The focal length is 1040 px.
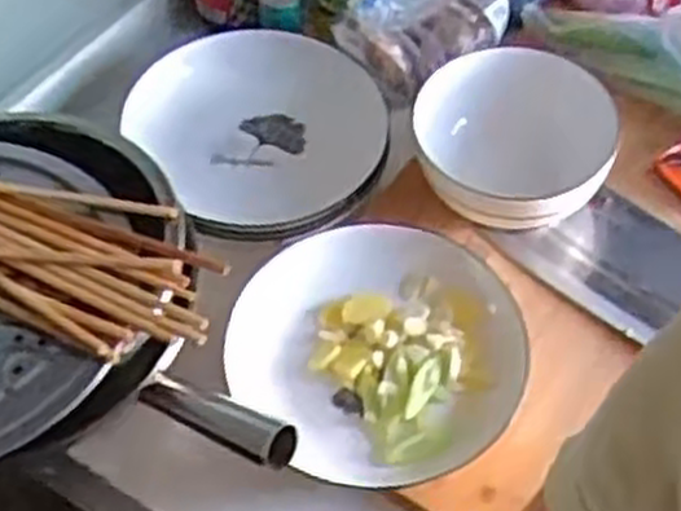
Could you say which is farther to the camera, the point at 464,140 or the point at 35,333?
the point at 464,140

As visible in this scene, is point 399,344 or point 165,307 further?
point 399,344

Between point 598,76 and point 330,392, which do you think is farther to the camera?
point 598,76

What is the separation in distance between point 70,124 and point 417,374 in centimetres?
30.4

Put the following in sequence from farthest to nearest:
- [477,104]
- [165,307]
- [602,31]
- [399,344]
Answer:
1. [602,31]
2. [477,104]
3. [399,344]
4. [165,307]

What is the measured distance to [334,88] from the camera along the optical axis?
2.908 feet

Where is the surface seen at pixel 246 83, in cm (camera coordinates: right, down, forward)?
(-8.0, -14.8, 89.5)

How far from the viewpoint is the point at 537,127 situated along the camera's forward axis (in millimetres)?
828

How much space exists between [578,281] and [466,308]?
11.6 cm

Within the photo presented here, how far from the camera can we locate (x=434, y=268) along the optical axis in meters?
0.782

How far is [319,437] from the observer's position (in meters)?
0.690

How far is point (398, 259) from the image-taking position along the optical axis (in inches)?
30.70

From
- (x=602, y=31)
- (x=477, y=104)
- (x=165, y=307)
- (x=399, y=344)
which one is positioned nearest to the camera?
(x=165, y=307)

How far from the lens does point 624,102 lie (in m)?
0.856

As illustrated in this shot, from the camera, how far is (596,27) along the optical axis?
90.7 centimetres

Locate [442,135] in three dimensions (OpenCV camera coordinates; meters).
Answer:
(0.081, -0.095, 0.811)

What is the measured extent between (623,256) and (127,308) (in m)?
0.390

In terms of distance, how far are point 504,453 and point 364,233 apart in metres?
0.199

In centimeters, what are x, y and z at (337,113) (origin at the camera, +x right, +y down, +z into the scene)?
(-0.2, -12.2, 88.2)

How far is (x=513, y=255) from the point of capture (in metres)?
0.816

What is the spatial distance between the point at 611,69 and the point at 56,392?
1.721ft

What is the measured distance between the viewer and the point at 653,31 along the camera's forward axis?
906 mm

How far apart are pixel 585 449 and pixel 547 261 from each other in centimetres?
41.7
